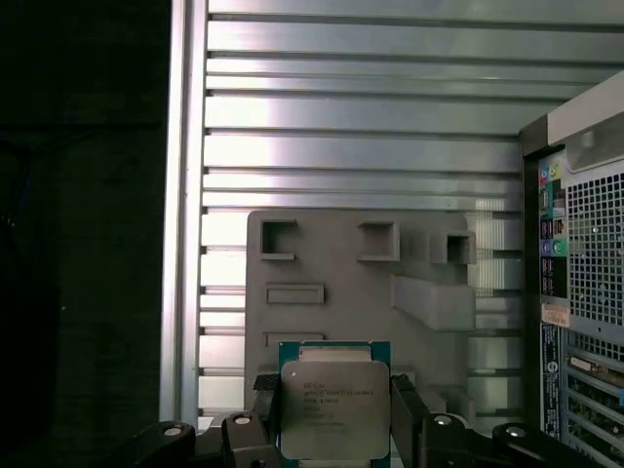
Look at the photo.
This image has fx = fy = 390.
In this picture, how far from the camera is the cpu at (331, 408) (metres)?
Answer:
0.149
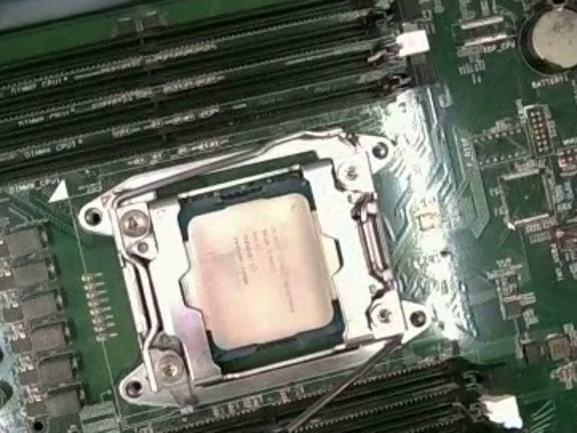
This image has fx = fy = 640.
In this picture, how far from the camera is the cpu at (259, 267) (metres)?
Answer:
0.196
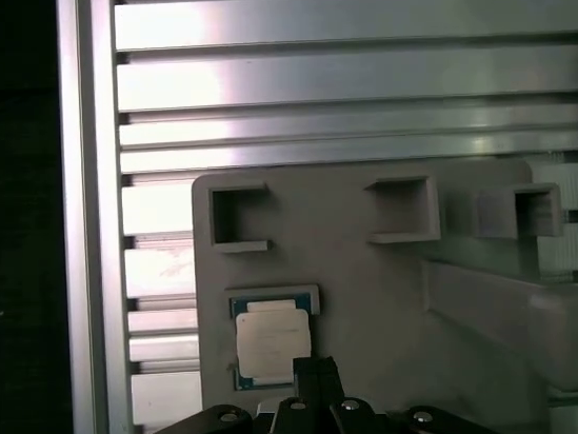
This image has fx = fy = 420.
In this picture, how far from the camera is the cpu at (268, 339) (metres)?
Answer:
0.245
